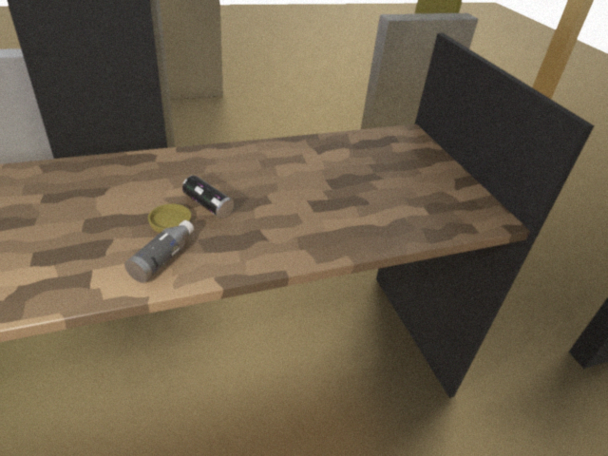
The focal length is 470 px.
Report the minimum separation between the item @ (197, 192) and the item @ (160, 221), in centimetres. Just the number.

3.0

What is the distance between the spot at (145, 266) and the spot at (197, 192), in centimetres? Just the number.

26.1

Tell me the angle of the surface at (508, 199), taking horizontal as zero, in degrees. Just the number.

90

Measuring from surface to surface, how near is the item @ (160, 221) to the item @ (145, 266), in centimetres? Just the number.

0.9

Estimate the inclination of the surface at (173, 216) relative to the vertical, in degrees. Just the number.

90

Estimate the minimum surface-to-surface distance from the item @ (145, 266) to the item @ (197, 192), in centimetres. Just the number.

7.3

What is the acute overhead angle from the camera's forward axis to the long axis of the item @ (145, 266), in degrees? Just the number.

23

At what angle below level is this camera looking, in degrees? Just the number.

39

